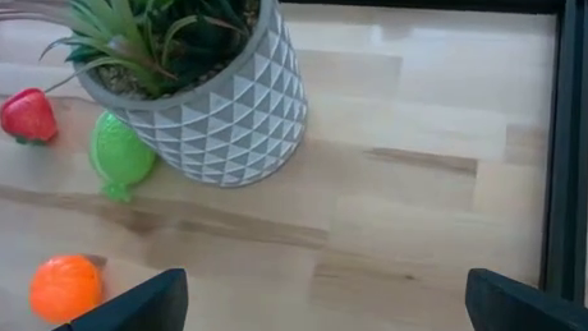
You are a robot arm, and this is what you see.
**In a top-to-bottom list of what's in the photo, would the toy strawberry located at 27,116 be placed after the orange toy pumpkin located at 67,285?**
no

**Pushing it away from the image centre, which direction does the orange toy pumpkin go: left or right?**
left

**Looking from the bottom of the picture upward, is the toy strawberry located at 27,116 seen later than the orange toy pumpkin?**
yes

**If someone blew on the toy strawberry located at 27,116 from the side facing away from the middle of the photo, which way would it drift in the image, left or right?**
right

